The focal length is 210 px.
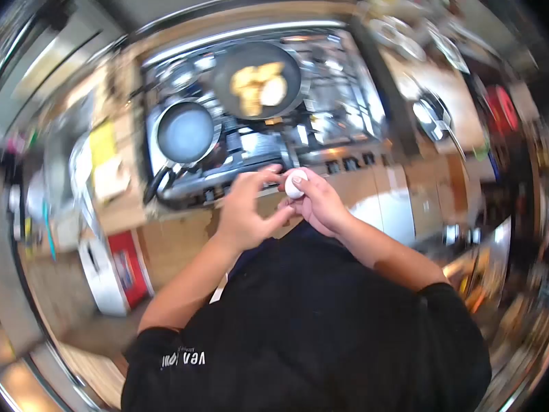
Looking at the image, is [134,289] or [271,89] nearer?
[271,89]

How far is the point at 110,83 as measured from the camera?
489mm

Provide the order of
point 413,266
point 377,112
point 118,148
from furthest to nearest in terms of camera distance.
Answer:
point 377,112 > point 118,148 > point 413,266

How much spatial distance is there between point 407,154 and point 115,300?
5.703 ft

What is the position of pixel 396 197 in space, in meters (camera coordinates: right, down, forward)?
(0.949, -0.064, 1.452)

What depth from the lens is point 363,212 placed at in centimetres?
148.0

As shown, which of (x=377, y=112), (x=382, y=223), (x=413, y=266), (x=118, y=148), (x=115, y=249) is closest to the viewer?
(x=413, y=266)

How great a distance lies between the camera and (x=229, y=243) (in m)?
0.36

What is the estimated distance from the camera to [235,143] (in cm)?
61.7

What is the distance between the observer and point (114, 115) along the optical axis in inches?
20.05

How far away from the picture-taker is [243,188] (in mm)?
352

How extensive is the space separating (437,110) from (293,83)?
1.698 ft

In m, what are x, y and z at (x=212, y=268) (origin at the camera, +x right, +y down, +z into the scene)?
(-0.111, 0.114, 0.363)

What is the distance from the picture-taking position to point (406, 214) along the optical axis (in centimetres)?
146.3

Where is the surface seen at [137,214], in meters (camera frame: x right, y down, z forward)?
(-0.406, 0.026, 0.536)

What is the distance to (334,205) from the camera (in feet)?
1.17

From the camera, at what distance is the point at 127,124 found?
1.738 ft

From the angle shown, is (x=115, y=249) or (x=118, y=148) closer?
(x=118, y=148)

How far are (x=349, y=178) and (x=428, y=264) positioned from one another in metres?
1.19

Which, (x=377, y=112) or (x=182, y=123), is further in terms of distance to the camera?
(x=377, y=112)

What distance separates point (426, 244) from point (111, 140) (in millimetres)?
2098

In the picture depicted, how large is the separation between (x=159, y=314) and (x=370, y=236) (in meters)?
0.42

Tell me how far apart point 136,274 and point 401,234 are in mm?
2081
